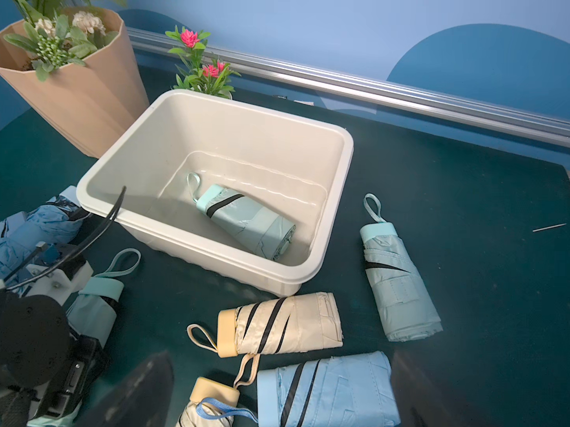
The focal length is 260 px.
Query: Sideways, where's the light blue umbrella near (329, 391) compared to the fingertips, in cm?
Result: Close to 6.0cm to the right.
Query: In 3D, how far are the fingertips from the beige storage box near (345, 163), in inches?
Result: 11.4in from the fingertips.
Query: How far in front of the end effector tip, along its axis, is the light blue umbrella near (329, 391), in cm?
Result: Around 13.2cm forward.
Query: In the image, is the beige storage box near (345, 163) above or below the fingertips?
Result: In the image, the beige storage box near (345, 163) is above the fingertips.
